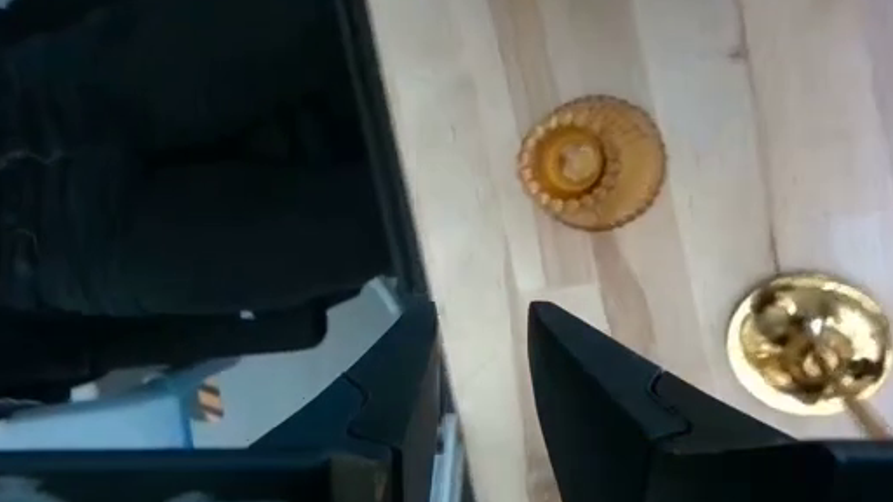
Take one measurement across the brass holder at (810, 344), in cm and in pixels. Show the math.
True size ≈ 6.8 cm
Opposite edges: (799, 413), (835, 279)
Apparent size = √((835 − 799)² + (413 − 279)²) = 139 px
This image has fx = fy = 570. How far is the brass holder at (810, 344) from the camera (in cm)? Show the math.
Depth = focal length × true size / apparent size = 570 × 6.8 / 139 = 27.9 cm
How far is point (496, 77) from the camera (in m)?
0.312
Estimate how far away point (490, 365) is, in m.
0.333
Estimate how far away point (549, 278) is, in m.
0.314
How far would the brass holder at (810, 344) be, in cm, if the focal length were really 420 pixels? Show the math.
Depth = focal length × true size / apparent size = 420 × 6.8 / 139 = 20.5 cm
